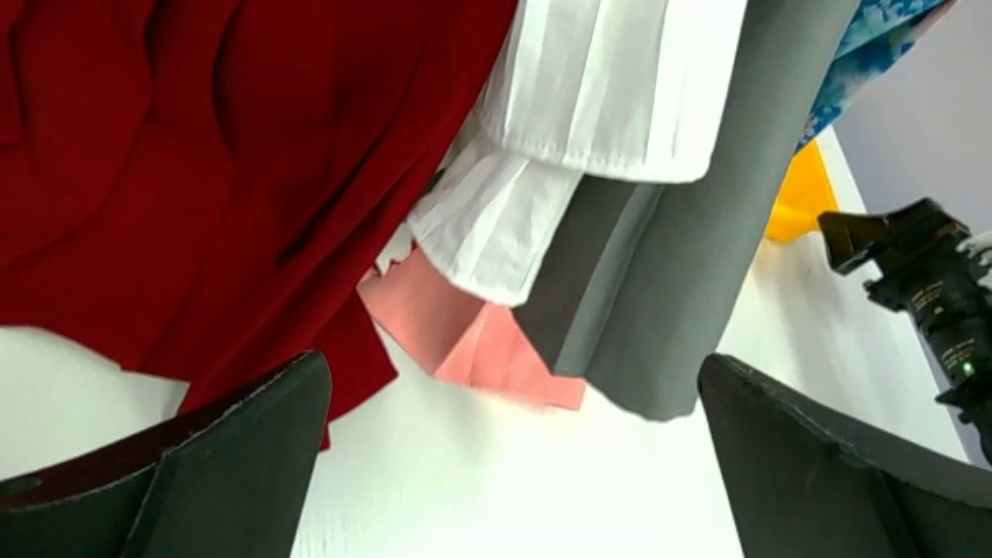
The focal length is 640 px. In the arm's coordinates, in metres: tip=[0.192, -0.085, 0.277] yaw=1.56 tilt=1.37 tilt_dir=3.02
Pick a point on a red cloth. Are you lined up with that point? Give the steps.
Red cloth: at (213, 89)
Where the gripper would land if lowered straight down: (286, 498)
Error right in the picture: about -0.089 m
Error up in the picture: about 0.186 m
Picture right, in the arm's axes = (cos(yaw), sin(yaw)) = (cos(1.56), sin(1.56)) = (0.011, 1.000)
Picture up, in the arm's axes = (-sin(yaw), cos(yaw)) = (-1.000, 0.011)
Move = error right * picture right + error up * picture up = -0.089 * (0.011, 1.000) + 0.186 * (-1.000, 0.011) = (-0.187, -0.087) m
Target = tip + move = (0.192, -0.085) + (-0.187, -0.087) = (0.005, -0.172) m
Length of the move = sqrt((-0.187)^2 + (-0.087)^2) = 0.206 m
Lined up (within 0.02 m)? 0.206 >= 0.02, so no
